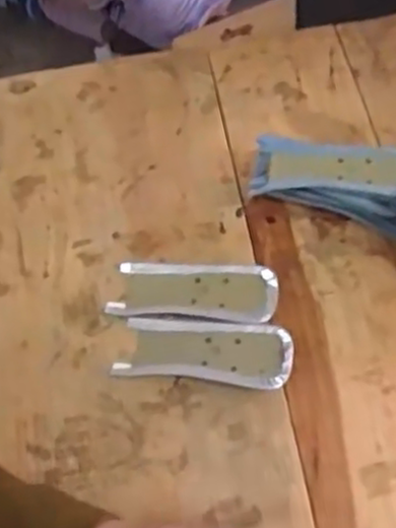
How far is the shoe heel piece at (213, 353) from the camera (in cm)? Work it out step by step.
Edge pixels: (112, 363), (289, 376)
Actual size ≈ 12.2 cm
Size in the image = √((289 - 112)² + (376 - 363)²) = 177 px
Focal length ≈ 740 px
Distance from the camera = focal length × actual size / size in the image = 740 × 12.2 / 177 = 51.0 cm
